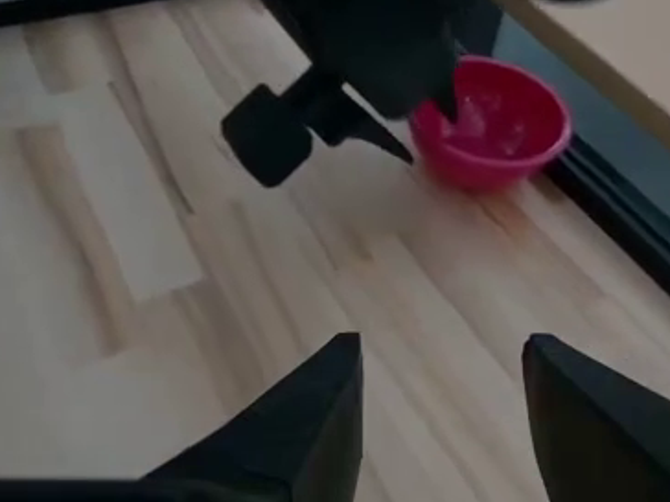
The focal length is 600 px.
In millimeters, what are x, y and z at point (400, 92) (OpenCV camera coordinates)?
(31, -75, 282)

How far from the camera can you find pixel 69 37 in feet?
1.619

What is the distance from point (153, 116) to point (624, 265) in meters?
0.341

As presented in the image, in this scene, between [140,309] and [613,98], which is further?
[613,98]

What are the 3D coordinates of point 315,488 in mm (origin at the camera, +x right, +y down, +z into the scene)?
(-2, 26, 67)

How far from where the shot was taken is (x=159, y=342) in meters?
0.325

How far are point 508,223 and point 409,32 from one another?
0.169 meters

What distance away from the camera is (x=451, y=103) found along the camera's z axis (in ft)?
1.218

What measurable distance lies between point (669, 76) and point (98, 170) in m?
0.435

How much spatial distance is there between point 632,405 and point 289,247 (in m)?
0.304

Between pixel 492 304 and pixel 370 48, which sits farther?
pixel 492 304

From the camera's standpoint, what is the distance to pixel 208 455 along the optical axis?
0.208ft

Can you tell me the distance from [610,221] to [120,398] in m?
0.318

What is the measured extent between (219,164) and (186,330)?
13.0cm

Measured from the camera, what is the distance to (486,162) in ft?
1.216

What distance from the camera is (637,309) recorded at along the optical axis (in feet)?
1.158

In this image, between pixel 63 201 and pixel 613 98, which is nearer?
pixel 63 201

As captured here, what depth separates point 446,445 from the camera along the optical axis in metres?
0.295

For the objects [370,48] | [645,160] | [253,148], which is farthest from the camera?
[645,160]

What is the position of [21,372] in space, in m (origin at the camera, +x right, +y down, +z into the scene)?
(-0.156, 0.061, 0.311)

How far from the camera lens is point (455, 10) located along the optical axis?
27.1cm

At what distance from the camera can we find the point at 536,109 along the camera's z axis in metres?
0.415

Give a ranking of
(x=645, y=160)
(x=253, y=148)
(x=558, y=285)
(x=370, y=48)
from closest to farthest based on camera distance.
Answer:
(x=370, y=48), (x=253, y=148), (x=558, y=285), (x=645, y=160)
